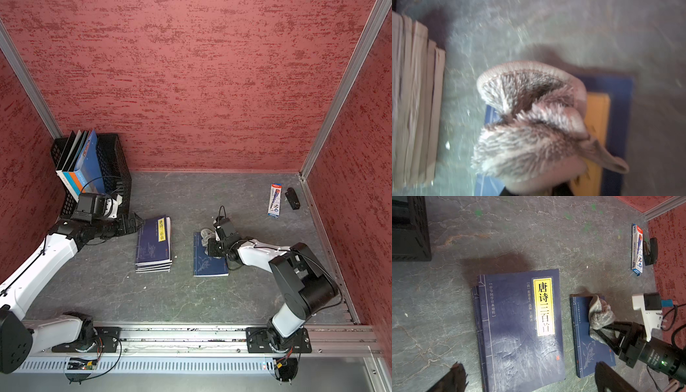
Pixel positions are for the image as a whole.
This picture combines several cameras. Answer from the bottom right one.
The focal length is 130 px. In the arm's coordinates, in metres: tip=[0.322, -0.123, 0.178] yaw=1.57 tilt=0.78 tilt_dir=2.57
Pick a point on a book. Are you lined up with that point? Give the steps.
Book: pixel (593, 357)
Where the gripper would land if it went straight down: (493, 342)
Error right in the picture ~ 0.270 m
Error up in the picture ~ -0.062 m
Picture right, in the arm's axes = (cos(yaw), sin(yaw)) = (cos(1.57), sin(1.57)) = (0.001, 1.000)
Picture up, in the arm's axes = (-sin(yaw), cos(yaw)) = (-1.000, 0.001)
Move = error right * picture right + error up * picture up = 0.270 * (0.001, 1.000) + (-0.062) * (-1.000, 0.001) = (0.062, 0.270) m
Goal = tip + move = (0.322, -0.123) + (0.062, 0.270) = (0.384, 0.147) m
Length of the move = sqrt(0.062**2 + 0.270**2) = 0.277 m
Lined up (within 0.02 m)? 0.277 >= 0.02, so no
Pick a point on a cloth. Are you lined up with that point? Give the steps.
Cloth: pixel (600, 316)
Where the gripper would land if it went straight down: (493, 342)
Error right in the picture ~ 0.256 m
Error up in the picture ~ 0.038 m
Picture right, in the arm's axes = (cos(yaw), sin(yaw)) = (cos(1.57), sin(1.57)) = (0.001, 1.000)
Picture up, in the arm's axes = (-sin(yaw), cos(yaw)) = (-1.000, 0.001)
Move = error right * picture right + error up * picture up = 0.256 * (0.001, 1.000) + 0.038 * (-1.000, 0.001) = (-0.038, 0.256) m
Goal = tip + move = (0.322, -0.123) + (-0.038, 0.256) = (0.284, 0.133) m
Length of the move = sqrt((-0.038)**2 + 0.256**2) = 0.259 m
Lined up (within 0.02 m)? 0.259 >= 0.02, so no
